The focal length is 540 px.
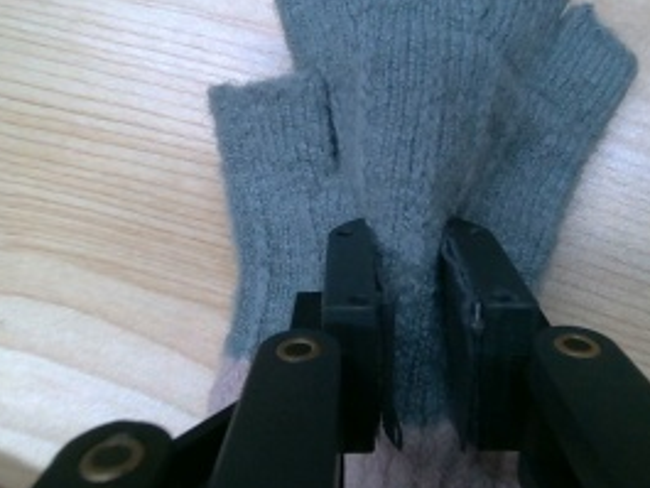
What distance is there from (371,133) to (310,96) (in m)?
0.024

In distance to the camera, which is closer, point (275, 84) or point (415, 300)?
point (415, 300)

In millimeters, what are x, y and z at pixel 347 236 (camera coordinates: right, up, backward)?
(4, 1, -94)

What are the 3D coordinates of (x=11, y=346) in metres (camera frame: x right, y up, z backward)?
(-0.082, -0.027, -0.146)

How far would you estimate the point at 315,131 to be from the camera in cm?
11.4

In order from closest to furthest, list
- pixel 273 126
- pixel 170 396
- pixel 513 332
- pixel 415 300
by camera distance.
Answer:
pixel 513 332 < pixel 415 300 < pixel 273 126 < pixel 170 396

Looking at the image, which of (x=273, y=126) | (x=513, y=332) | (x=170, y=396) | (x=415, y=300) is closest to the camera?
(x=513, y=332)

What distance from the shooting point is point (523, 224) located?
9.9 cm

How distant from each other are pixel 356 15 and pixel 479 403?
0.082 meters

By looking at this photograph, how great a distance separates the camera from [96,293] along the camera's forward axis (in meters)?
0.144

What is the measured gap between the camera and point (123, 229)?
0.145 m

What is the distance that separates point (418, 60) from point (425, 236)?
1.25 inches

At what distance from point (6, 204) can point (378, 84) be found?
0.114 metres

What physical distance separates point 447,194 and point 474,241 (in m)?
0.011

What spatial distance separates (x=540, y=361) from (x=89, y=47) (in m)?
0.146

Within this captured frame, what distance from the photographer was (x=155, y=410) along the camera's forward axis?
0.451ft

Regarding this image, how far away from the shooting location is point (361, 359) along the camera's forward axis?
2.91 inches

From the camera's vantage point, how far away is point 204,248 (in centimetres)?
14.0

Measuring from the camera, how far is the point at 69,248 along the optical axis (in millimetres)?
147

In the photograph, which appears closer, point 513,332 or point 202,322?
point 513,332

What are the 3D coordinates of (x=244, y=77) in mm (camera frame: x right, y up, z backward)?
(-21, 45, -143)

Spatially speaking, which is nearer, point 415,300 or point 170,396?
point 415,300

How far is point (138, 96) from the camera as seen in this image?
148mm
